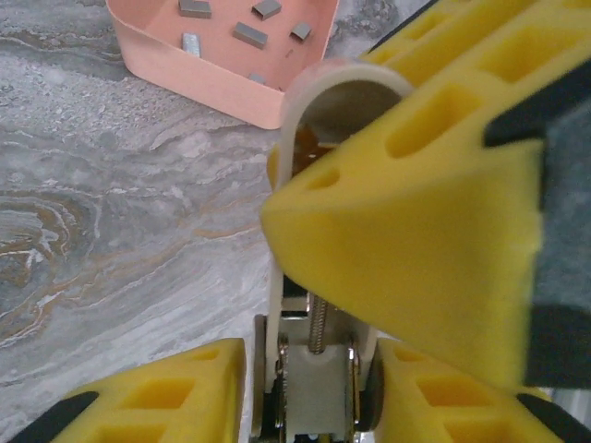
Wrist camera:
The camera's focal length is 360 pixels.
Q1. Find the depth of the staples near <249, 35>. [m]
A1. 0.284 meters

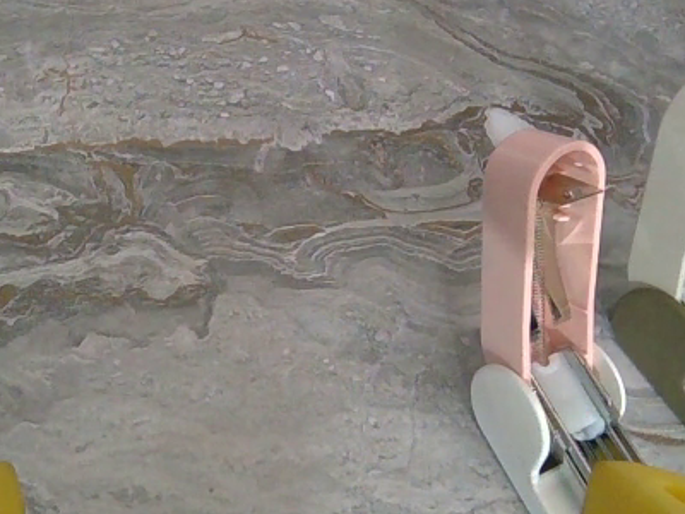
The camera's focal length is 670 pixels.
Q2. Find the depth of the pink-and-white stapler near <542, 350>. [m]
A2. 0.167 meters

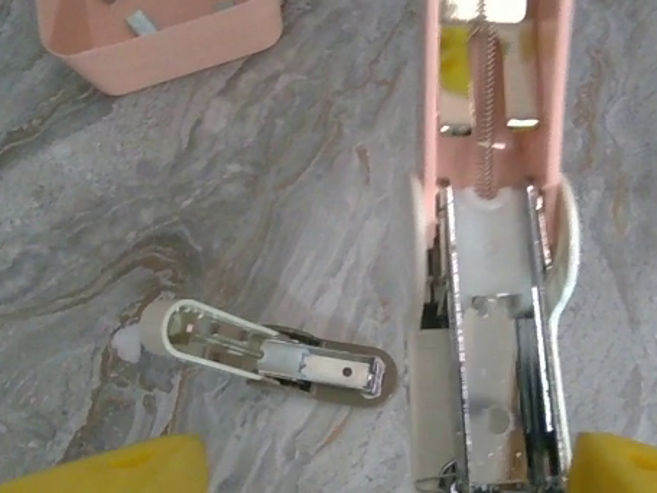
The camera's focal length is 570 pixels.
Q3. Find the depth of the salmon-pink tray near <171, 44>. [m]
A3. 0.313 meters

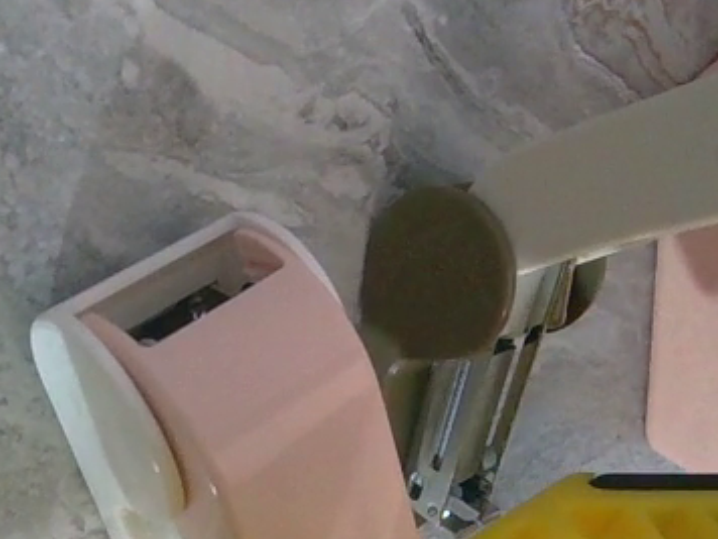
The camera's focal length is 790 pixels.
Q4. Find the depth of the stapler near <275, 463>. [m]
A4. 0.075 meters

